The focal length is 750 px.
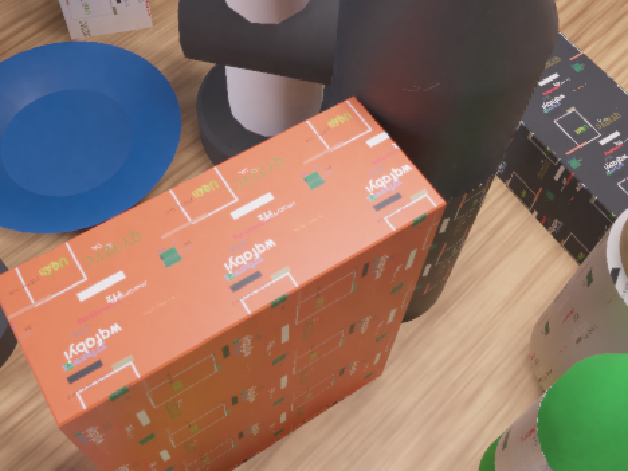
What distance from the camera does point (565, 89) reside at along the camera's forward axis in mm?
499

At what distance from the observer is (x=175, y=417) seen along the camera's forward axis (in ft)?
0.985

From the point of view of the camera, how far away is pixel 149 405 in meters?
0.272

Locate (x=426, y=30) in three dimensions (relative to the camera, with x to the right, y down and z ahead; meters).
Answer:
(0.040, -0.074, 0.268)

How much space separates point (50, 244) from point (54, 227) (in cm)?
1.9

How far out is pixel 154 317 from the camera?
0.846 ft

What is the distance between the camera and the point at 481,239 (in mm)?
517

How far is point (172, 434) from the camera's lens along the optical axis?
315mm

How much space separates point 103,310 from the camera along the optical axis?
0.258m

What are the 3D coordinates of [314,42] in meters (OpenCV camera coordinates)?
(0.000, -0.107, 0.409)

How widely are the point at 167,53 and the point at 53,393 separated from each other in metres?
0.396

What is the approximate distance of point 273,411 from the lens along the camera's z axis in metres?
0.383

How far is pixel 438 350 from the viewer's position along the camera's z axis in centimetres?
47.8

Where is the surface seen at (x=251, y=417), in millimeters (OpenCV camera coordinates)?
(-31, 89, 369)
